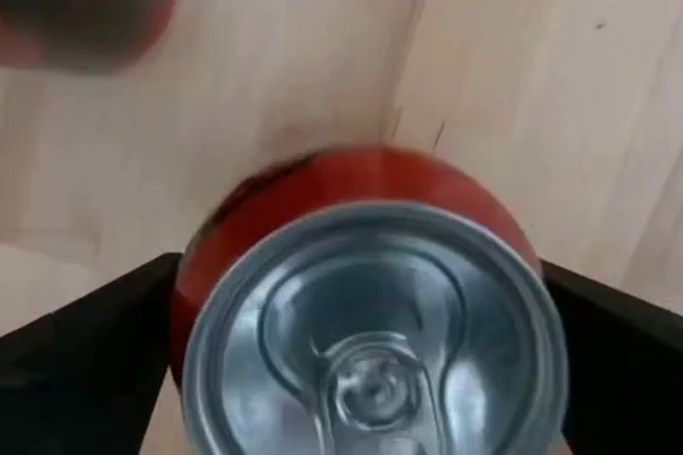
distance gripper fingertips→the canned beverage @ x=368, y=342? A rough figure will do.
I'd put it at 4 centimeters.

